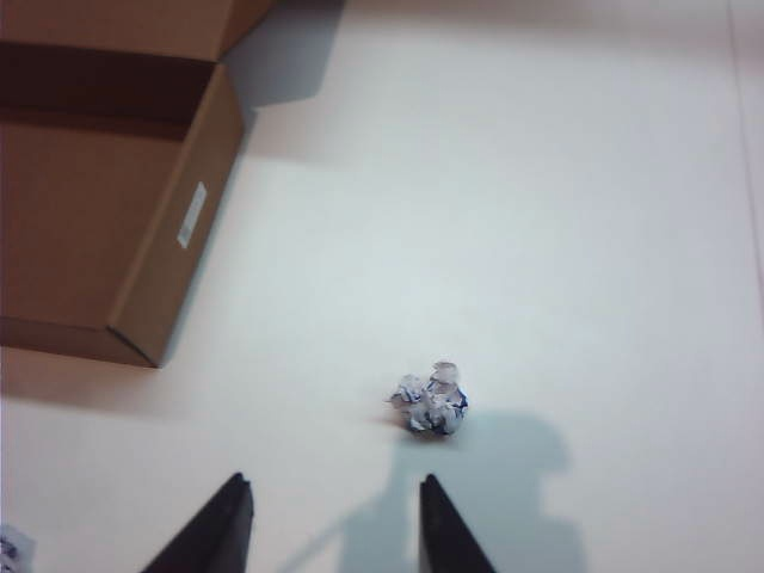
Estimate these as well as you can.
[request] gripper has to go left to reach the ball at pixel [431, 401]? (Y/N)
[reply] N
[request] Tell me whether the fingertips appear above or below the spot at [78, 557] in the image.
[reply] above
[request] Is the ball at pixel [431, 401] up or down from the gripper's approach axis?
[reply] down
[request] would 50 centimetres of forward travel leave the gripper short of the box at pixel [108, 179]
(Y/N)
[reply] N
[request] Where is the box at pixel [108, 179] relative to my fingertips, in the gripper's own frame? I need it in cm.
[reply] left 19.4 centimetres, down 5.5 centimetres, forward 29.8 centimetres
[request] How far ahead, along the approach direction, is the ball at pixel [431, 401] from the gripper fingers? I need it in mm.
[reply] 153 millimetres
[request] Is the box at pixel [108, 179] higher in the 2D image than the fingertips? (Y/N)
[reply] Y
